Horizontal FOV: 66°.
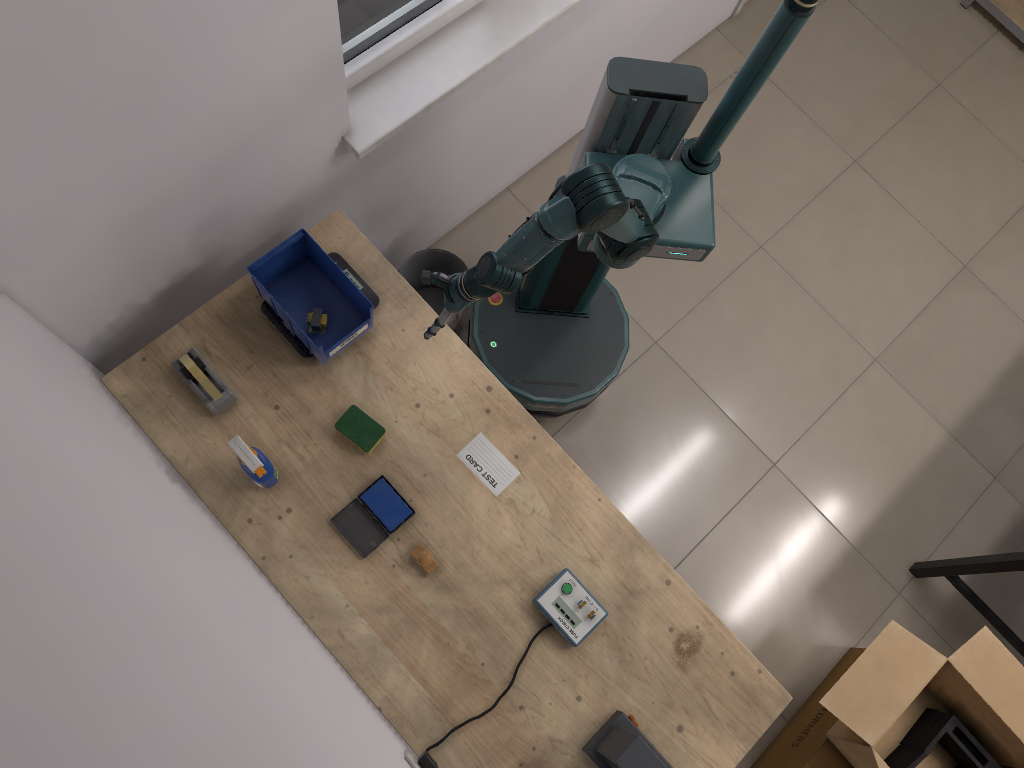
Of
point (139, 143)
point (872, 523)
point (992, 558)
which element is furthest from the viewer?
point (872, 523)

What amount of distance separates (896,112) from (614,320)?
68.10 inches

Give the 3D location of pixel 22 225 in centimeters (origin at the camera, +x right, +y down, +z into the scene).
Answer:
(-81.8, -26.5, 131.4)

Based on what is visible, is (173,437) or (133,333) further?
(133,333)

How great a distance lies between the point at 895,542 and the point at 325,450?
2.096 m

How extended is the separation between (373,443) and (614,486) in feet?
3.989

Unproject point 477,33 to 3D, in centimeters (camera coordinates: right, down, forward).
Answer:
(-8.6, -87.1, 195.3)

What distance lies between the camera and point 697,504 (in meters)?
2.709

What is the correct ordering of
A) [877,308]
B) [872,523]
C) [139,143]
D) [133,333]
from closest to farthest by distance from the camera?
1. [139,143]
2. [133,333]
3. [872,523]
4. [877,308]

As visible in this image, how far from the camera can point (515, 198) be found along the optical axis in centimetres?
294.6

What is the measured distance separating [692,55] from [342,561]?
259.8cm

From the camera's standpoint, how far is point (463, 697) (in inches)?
62.78

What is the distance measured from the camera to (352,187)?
2061mm

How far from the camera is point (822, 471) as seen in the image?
2805mm

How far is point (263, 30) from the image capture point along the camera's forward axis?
1367 mm

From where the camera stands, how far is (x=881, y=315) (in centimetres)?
301.6

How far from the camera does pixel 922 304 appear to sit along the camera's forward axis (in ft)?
10.022

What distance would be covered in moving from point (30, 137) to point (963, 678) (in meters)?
2.489

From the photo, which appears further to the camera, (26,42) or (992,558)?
(992,558)

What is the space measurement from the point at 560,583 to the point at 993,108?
3070 millimetres

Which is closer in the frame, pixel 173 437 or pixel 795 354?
pixel 173 437

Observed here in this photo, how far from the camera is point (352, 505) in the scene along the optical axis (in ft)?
5.474

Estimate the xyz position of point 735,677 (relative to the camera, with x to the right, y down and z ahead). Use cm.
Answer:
(47.7, 62.7, 167.8)
